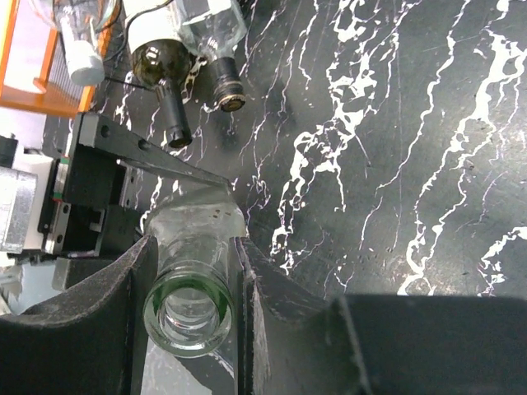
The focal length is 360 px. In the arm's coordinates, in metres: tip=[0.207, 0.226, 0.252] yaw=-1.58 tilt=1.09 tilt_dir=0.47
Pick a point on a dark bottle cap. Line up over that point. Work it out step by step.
Dark bottle cap: at (229, 92)
Spot straight below the gripper: (373, 225)
Error right in the image ≈ -0.110 m
Error up in the image ≈ 0.131 m
Image right, in the arm's axes = (cos(yaw), sin(yaw)) = (cos(-1.58), sin(-1.58)) = (-0.009, -1.000)
Image up, in the arm's axes = (-sin(yaw), cos(yaw)) = (1.000, -0.009)
Move = error right × image right + error up × image up = -0.110 × (-0.009, -1.000) + 0.131 × (1.000, -0.009) = (0.132, 0.109) m
New position = tip + move = (0.207, 0.226) + (0.132, 0.109) = (0.339, 0.335) m
Distance to move = √(0.132² + 0.109²) = 0.171 m
Already lined up (within 0.02 m)? 0.171 ≥ 0.02, so no
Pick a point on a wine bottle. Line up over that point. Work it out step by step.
Wine bottle: at (160, 58)
Spot straight below the gripper: (373, 225)
Error right in the image ≈ -0.212 m
Error up in the image ≈ 0.195 m
Image right, in the arm's axes = (cos(yaw), sin(yaw)) = (cos(-1.58), sin(-1.58)) = (-0.009, -1.000)
Image up, in the arm's axes = (-sin(yaw), cos(yaw)) = (1.000, -0.009)
Move = error right × image right + error up × image up = -0.212 × (-0.009, -1.000) + 0.195 × (1.000, -0.009) = (0.197, 0.210) m
New position = tip + move = (0.207, 0.226) + (0.197, 0.210) = (0.404, 0.436) m
Distance to move = √(0.197² + 0.210²) = 0.288 m
Already lined up (within 0.02 m)? 0.288 ≥ 0.02, so no
